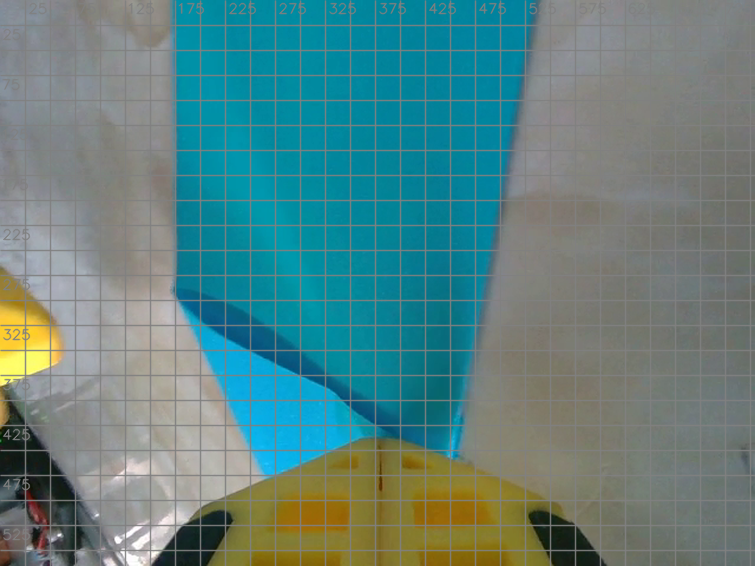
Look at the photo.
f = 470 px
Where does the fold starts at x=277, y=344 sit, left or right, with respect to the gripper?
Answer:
left
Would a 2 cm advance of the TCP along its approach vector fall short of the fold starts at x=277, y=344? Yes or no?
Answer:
yes
